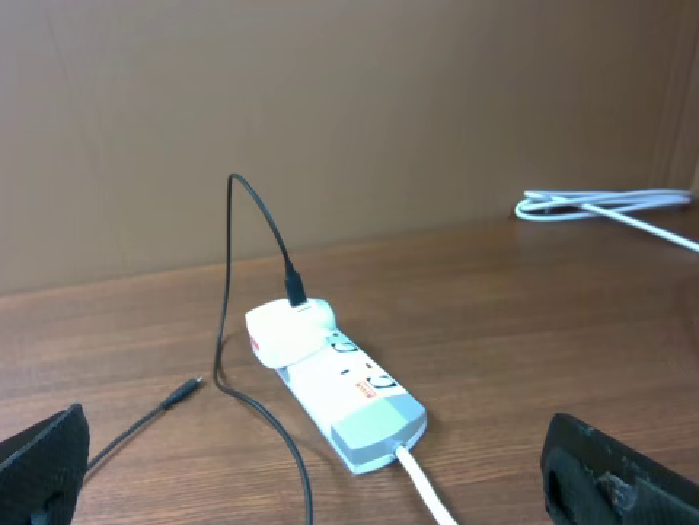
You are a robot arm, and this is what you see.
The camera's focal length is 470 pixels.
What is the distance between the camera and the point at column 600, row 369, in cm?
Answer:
Around 37.4cm.
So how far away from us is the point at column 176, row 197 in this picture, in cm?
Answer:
The depth is 58.7cm.
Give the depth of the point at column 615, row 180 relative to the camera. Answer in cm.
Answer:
About 66.5cm from the camera.
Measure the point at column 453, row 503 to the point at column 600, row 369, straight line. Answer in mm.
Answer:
About 171mm, straight-line.
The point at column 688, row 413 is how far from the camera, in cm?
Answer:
Close to 32.9cm.
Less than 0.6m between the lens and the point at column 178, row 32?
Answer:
yes
